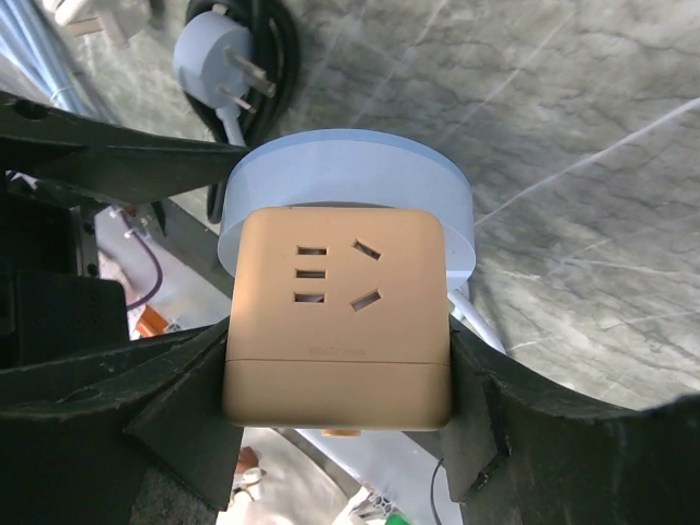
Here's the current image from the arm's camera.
**Question:** How broad is the plug @ (339, 333)?
**Answer:** My estimate is 54 millimetres.

**Question:** Give me the depth of the plug @ (339, 333).
**Answer:** It's about 103 millimetres away.

